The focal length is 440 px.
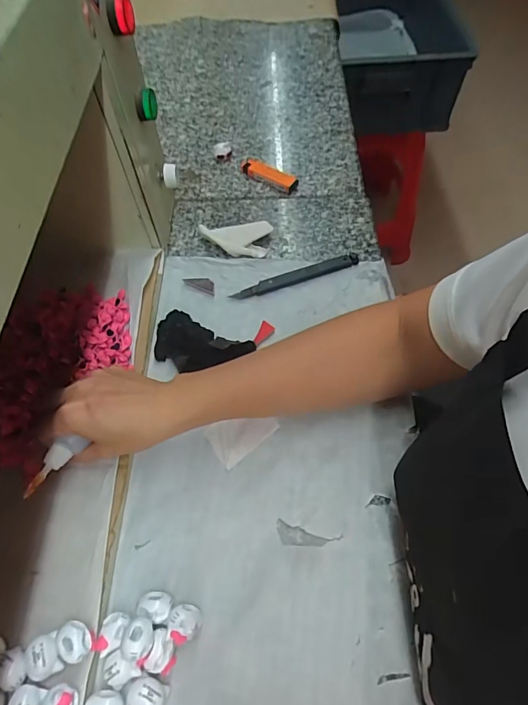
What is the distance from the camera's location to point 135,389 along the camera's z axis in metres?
0.337

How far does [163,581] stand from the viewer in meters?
0.337

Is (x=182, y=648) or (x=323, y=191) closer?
(x=182, y=648)

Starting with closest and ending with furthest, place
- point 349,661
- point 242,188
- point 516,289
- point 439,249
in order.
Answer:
point 516,289
point 349,661
point 242,188
point 439,249

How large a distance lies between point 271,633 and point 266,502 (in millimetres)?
92

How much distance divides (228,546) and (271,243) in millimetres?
335

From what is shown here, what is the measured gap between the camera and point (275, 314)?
0.463m

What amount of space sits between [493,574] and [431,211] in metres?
1.731

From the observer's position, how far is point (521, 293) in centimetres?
25.3

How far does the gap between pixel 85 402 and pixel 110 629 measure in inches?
6.28

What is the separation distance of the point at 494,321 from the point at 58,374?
355 millimetres

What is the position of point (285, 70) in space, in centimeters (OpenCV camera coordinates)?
(3.6, -46.9, 72.7)

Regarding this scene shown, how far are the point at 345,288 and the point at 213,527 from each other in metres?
0.282

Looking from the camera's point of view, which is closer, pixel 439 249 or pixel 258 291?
pixel 258 291

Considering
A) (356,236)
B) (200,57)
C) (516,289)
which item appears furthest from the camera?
(200,57)

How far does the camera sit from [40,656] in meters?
0.287

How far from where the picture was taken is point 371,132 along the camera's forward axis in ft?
3.417

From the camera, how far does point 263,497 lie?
14.35 inches

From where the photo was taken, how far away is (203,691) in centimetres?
29.8

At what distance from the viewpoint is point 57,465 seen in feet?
1.089

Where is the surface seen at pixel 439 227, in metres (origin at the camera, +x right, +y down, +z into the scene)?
(0.719, -0.511, 1.789)

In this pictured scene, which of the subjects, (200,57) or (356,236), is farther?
(200,57)

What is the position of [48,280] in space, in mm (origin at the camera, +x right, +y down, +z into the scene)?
(-228, -76, 462)
